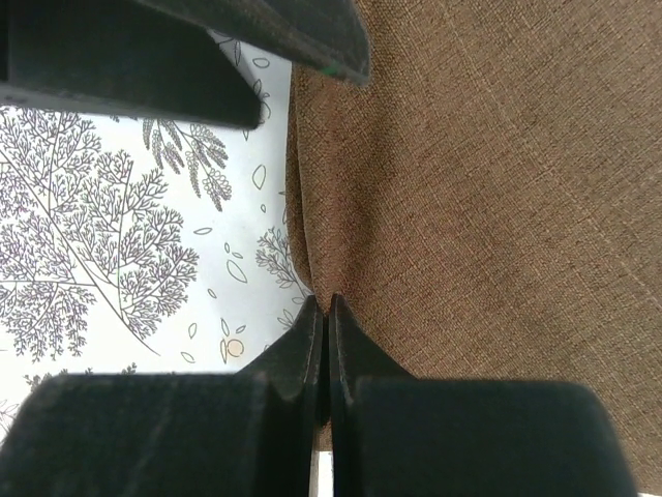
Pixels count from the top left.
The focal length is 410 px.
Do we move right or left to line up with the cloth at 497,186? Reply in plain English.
Measured against the claw, the cloth at 497,186 lies right.
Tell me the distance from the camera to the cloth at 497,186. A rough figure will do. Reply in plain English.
The z-distance from the camera to the cloth at 497,186 is 0.15 m.
